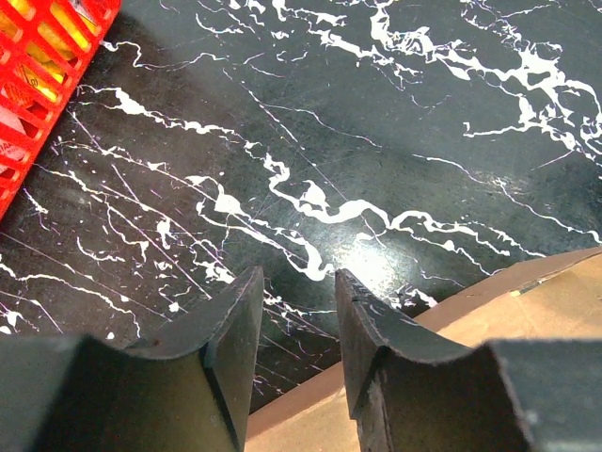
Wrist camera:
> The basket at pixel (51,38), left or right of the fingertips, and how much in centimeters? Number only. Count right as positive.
-16.0
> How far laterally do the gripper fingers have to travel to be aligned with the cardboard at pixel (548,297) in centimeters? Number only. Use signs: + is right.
10.8
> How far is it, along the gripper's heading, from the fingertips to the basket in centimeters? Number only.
16.1
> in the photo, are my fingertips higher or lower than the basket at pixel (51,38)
lower
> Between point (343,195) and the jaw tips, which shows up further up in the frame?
point (343,195)
